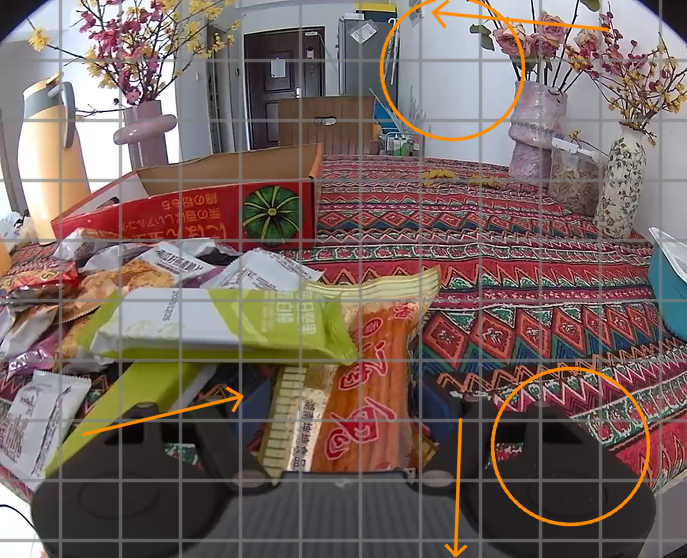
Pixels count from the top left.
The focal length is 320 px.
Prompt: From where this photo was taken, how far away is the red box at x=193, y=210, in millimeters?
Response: 265

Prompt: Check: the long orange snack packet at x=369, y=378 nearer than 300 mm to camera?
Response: yep

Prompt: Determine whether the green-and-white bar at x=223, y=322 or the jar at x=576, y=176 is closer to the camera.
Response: green-and-white bar

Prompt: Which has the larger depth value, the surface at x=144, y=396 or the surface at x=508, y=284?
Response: surface at x=508, y=284

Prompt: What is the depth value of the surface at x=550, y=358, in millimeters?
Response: 182

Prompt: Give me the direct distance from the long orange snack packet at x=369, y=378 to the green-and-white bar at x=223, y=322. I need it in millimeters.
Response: 80

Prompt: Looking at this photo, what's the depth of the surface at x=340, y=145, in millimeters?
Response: 1183

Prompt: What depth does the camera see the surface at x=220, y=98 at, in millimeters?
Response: 3084

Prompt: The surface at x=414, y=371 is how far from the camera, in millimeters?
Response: 179

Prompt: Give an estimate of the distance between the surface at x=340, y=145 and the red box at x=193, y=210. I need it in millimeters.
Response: 1092

